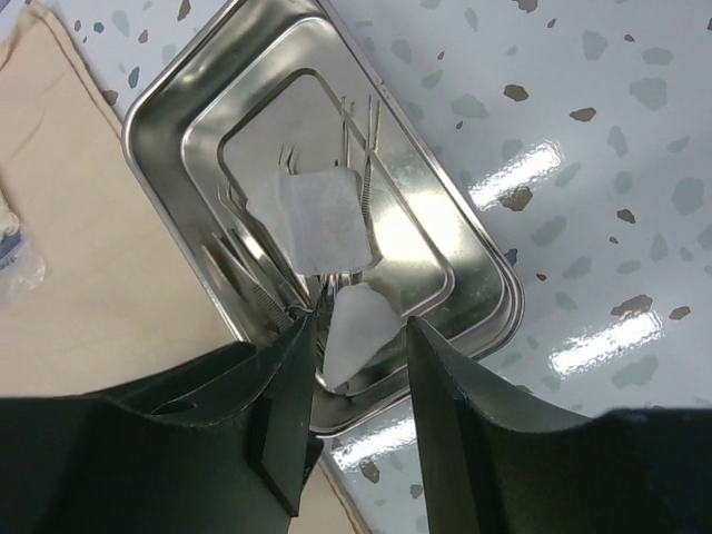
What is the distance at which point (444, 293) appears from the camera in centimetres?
26.9

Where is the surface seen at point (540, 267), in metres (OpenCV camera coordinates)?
(0.101, -0.004, 0.251)

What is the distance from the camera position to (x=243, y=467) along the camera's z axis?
6.4 centimetres

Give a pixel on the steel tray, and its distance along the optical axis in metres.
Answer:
(166, 100), 0.277 metres

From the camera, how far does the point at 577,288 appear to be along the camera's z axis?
24.7cm

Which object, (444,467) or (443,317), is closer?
(444,467)

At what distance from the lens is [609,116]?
23.2cm

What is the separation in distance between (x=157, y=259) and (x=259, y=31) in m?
0.18

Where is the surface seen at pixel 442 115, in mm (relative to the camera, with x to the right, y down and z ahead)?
(46, -94, 258)

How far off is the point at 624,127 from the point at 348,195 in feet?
0.50

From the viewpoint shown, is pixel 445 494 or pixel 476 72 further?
pixel 476 72

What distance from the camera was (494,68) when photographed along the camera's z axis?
24.6 centimetres

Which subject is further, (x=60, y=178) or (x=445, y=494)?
(x=60, y=178)

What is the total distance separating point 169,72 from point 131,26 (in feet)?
0.32

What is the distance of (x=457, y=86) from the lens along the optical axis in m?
0.25

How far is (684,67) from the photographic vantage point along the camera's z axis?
0.722 feet

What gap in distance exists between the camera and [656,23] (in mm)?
221

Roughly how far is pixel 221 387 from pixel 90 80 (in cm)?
34.3
